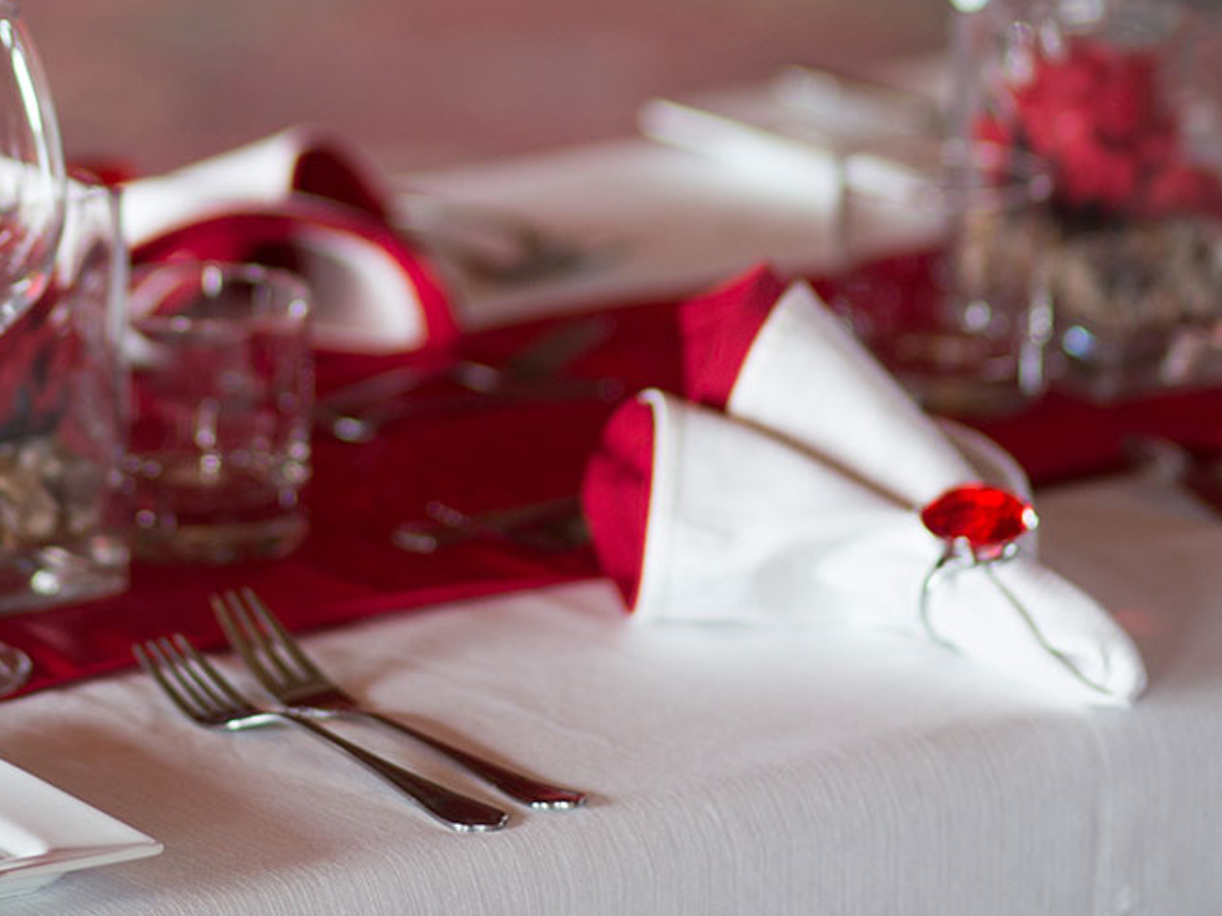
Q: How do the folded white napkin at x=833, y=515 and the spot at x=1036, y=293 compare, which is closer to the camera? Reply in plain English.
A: In the comparison between the folded white napkin at x=833, y=515 and the spot at x=1036, y=293, the closer to the camera is the folded white napkin at x=833, y=515.
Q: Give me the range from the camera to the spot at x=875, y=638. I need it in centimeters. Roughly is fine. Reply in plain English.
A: Measured from the camera, the spot at x=875, y=638 is 178 cm away.
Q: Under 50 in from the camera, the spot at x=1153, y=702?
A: no
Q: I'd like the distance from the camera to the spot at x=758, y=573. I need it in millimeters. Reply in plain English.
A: Relative to the camera, the spot at x=758, y=573 sits at a depth of 1775 mm.
